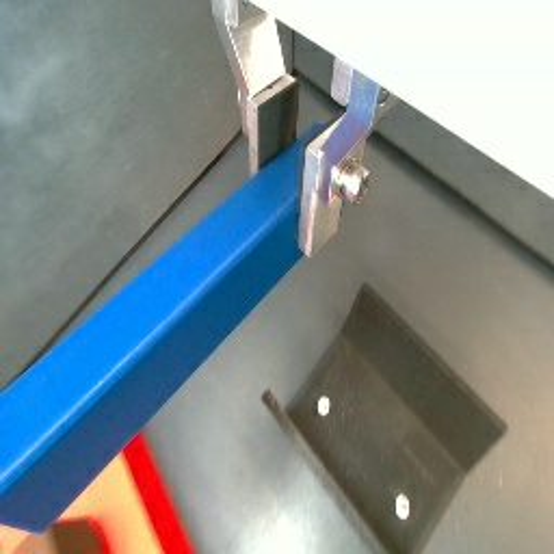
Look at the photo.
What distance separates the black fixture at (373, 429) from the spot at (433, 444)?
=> 4.4 cm
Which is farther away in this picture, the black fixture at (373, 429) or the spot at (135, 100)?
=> the spot at (135, 100)
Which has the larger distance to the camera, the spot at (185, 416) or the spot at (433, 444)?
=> the spot at (185, 416)
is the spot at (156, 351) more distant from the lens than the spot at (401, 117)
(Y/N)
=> N
